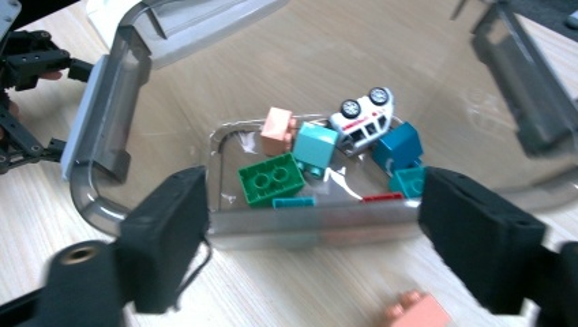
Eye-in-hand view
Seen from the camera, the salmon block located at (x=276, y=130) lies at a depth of 10.0 in.
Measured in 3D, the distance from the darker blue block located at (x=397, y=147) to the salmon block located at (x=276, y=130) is 4.0 in.
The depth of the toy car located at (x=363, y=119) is 9.6 in.
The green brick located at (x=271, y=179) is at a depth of 9.6 in.
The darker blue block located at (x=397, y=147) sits 9.6 in from the camera.
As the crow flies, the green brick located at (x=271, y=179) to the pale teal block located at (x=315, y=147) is 1.8 in.
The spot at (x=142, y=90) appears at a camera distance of 7.4 in.
